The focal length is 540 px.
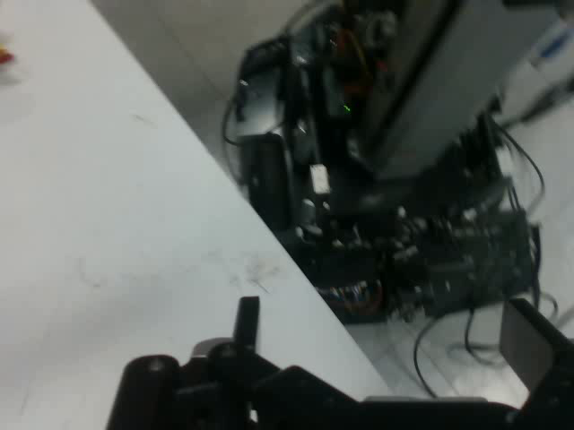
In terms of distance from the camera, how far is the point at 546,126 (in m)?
1.280

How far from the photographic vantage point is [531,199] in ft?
4.033

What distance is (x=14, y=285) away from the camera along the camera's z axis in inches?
18.26

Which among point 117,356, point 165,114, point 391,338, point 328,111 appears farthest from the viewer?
point 391,338

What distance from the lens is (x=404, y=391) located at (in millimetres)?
1092

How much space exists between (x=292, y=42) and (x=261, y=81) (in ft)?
0.442

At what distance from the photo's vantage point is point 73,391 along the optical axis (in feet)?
1.451

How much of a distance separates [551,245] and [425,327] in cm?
34.7

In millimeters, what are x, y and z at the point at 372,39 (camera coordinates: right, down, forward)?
(118, -244, 759)

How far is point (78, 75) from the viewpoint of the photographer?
52.1 cm

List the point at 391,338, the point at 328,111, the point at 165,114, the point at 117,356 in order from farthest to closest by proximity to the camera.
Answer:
1. the point at 391,338
2. the point at 328,111
3. the point at 165,114
4. the point at 117,356

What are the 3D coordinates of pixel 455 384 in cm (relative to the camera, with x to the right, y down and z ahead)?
(33.9, 34.6, 110.6)

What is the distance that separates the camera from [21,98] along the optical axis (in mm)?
511

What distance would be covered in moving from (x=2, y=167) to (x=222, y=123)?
1.996ft

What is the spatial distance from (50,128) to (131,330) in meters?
0.202

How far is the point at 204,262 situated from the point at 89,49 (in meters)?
0.239

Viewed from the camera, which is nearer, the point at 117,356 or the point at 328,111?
the point at 117,356

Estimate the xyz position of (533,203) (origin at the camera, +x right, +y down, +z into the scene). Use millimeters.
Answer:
(551, -24, 1228)

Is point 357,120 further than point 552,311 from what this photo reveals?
No

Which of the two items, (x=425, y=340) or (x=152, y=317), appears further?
(x=425, y=340)

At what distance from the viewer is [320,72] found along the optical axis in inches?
31.46

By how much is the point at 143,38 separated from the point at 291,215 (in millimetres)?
515

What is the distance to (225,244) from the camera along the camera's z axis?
19.18 inches
